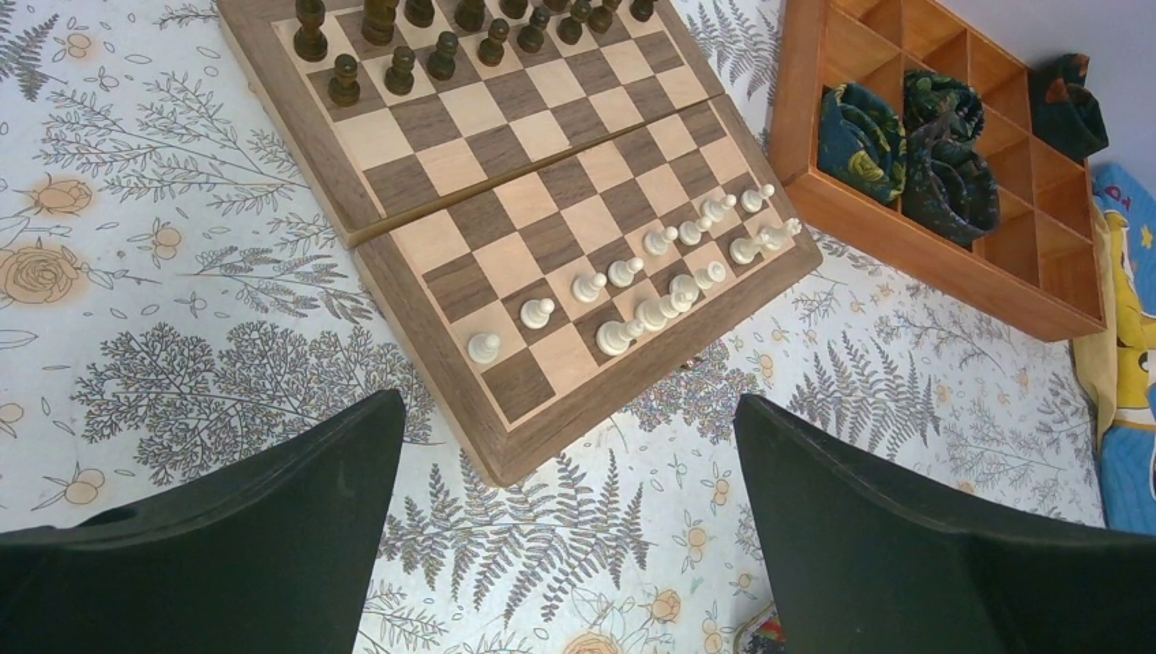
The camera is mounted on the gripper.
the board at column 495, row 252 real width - 14 centimetres
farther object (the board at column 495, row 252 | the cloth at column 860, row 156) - The cloth
